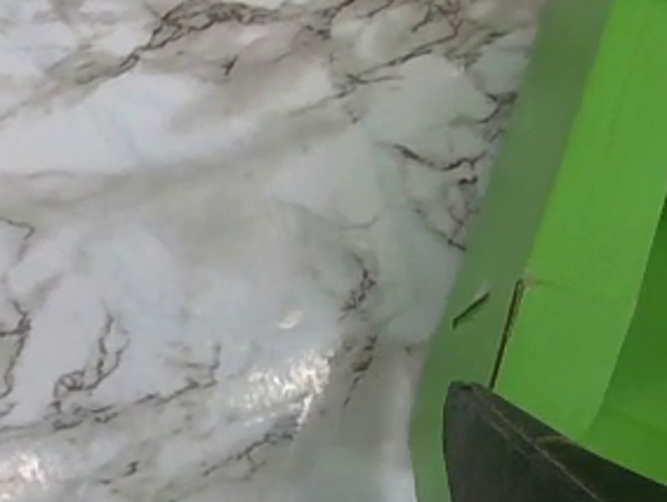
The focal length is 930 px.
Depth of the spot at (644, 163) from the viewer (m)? The spot at (644, 163) lies at roughly 0.205 m from the camera.
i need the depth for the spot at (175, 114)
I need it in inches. From the lens, the spot at (175, 114) is about 11.3 in away.
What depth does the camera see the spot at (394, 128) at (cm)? The range from the camera to the spot at (394, 128) is 30.6 cm.
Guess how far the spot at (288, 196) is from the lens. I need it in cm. The distance between the lens and the spot at (288, 196) is 28.8 cm.
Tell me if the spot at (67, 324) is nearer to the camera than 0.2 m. No
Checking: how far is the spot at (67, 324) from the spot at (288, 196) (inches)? The spot at (67, 324) and the spot at (288, 196) are 3.1 in apart.
